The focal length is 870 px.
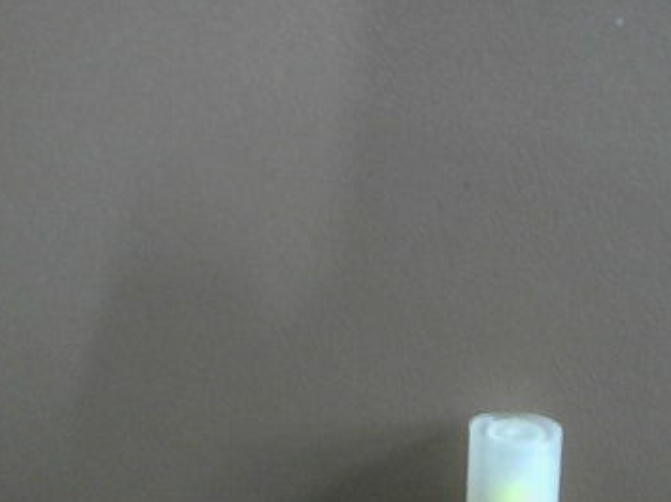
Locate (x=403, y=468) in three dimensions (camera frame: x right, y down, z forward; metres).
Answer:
(0.012, 0.039, 0.158)

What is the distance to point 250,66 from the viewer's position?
148 millimetres

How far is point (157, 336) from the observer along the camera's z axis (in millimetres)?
157

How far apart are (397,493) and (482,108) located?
0.070 m

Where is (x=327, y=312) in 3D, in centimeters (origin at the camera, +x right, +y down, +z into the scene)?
(-0.1, 1.1, 15.5)

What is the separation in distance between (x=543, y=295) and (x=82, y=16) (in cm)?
9.2

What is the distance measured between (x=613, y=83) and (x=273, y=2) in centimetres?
6.0

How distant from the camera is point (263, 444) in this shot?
0.159 m

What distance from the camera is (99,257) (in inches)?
6.13

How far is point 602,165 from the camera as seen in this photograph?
0.147 meters

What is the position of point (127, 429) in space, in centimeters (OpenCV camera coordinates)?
(-3.6, 3.1, 16.0)

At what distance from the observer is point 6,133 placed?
153 mm

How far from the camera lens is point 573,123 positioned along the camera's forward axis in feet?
0.479

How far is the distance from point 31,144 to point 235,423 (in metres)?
0.060

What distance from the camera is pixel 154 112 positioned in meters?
0.151

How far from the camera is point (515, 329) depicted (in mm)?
153

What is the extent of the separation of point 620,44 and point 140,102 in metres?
0.082
